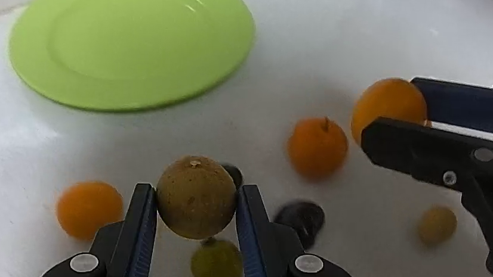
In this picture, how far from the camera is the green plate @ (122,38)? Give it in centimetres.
32.3 centimetres.
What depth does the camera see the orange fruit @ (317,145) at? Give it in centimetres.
21.3 centimetres.
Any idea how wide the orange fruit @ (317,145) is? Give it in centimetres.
3.9 centimetres.
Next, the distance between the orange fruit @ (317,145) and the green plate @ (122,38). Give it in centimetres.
19.7 centimetres.
